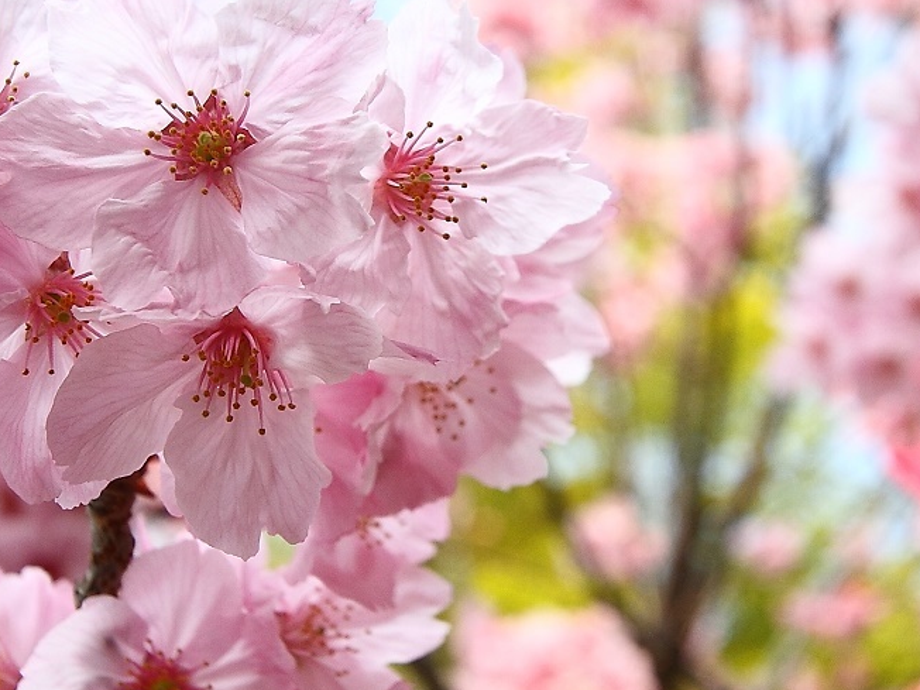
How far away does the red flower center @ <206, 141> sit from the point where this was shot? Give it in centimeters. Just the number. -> 18.4
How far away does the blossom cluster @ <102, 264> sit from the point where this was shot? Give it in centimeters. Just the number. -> 17.9
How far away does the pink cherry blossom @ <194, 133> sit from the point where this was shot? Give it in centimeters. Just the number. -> 18.5
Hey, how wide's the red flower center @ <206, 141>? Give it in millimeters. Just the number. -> 11
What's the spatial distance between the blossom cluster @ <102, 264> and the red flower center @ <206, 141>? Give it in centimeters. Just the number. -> 1.5
